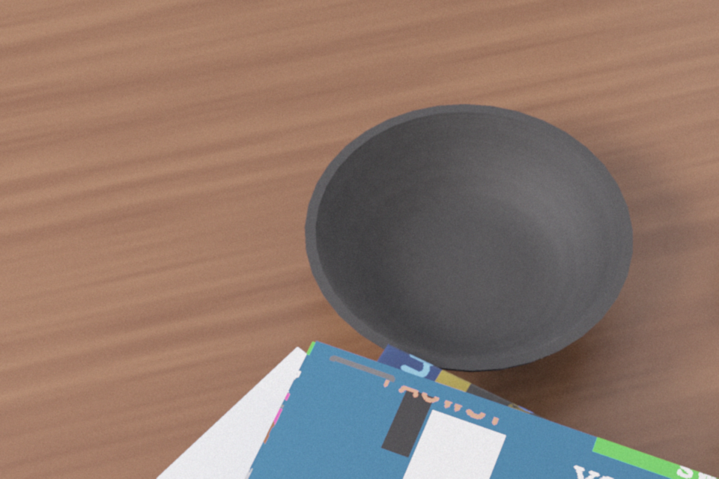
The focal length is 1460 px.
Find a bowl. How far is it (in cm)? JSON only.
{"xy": [469, 236], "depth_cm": 42.6}
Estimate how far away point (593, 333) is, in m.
0.411
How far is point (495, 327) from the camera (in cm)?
40.8
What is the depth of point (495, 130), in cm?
42.8
